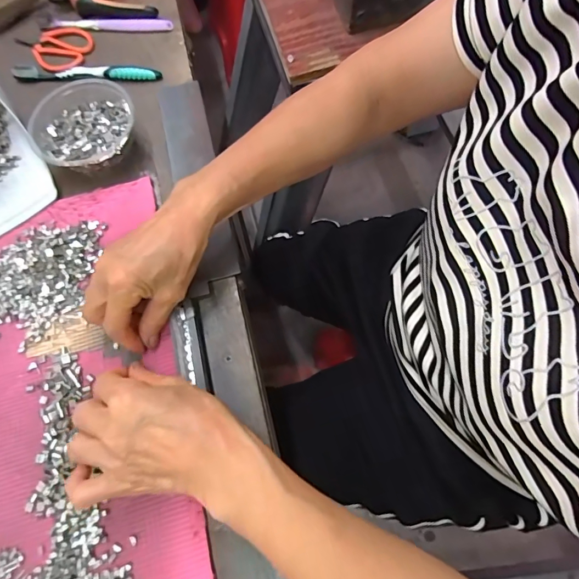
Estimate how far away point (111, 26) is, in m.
0.533
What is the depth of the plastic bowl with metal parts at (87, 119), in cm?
44.0
